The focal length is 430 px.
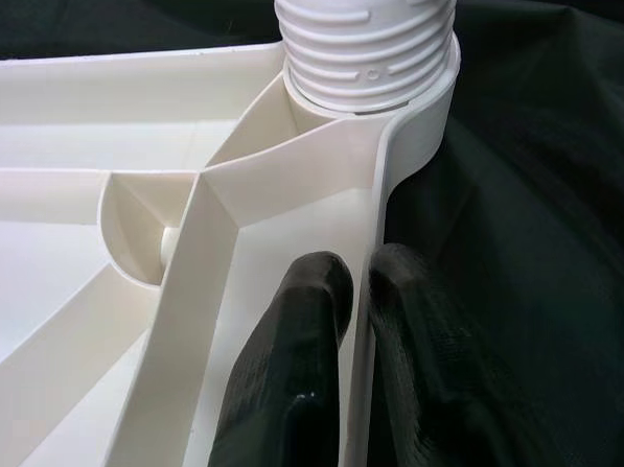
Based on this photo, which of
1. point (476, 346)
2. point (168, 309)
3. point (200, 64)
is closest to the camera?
point (476, 346)

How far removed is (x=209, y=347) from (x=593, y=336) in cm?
12.8

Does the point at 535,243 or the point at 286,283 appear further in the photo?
the point at 535,243

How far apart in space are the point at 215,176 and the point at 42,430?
0.356 feet

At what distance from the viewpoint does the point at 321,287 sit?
0.258 ft

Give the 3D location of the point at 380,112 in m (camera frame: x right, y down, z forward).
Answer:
(0.023, -0.041, 0.142)

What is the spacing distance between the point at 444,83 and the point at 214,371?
127 mm

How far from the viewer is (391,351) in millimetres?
74

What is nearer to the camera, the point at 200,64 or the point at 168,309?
the point at 168,309

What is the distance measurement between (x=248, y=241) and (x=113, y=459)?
0.303ft

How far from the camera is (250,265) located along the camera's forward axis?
0.17 meters

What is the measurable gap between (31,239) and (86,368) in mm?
85

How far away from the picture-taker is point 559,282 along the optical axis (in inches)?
5.70

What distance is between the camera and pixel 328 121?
158 mm

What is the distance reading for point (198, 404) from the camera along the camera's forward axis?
0.462 feet

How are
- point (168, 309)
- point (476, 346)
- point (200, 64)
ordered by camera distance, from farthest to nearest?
point (200, 64), point (168, 309), point (476, 346)

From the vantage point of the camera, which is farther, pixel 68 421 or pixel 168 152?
pixel 168 152

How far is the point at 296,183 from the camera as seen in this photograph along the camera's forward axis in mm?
169

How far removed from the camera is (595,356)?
0.422 feet

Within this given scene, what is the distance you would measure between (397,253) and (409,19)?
0.244ft

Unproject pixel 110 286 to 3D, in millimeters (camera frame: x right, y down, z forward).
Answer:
(-75, 20, 158)

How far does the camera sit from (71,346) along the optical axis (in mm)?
150

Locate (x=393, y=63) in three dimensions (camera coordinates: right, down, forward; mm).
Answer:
(25, -53, 131)
